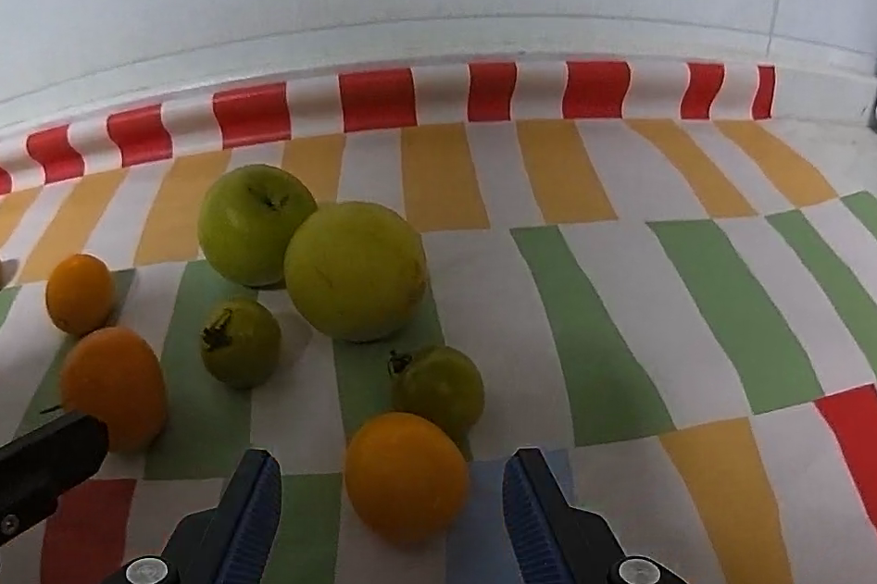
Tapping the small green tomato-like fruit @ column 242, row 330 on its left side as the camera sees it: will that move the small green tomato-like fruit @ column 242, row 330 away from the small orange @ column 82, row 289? yes
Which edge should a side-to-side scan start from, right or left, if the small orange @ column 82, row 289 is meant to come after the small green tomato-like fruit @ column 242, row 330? right
